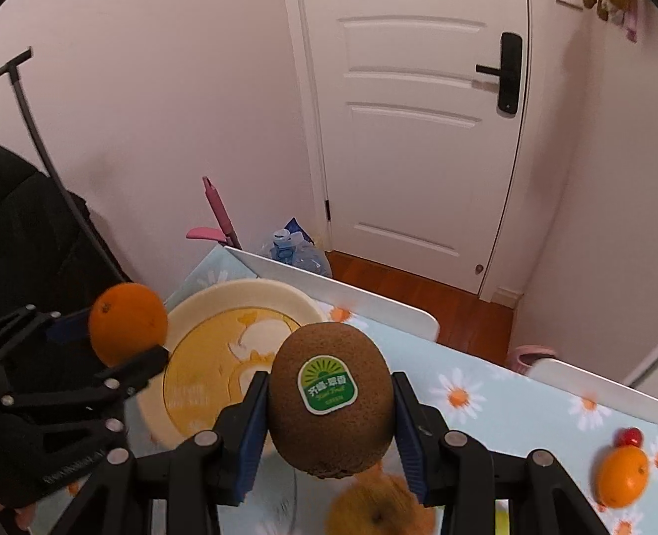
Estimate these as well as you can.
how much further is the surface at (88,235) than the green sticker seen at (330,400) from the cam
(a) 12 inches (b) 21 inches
(a) 12 inches

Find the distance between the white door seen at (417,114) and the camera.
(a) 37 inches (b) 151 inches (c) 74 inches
(a) 37 inches

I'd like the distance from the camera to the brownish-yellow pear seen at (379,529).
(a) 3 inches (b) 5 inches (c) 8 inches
(b) 5 inches

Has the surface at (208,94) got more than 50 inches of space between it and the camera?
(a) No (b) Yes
(a) No

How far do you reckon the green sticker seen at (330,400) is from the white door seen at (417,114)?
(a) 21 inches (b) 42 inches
(b) 42 inches

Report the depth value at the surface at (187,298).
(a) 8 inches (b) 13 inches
(b) 13 inches

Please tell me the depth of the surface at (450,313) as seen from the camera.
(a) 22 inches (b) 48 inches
(b) 48 inches

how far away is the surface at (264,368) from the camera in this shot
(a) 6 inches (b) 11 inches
(b) 11 inches

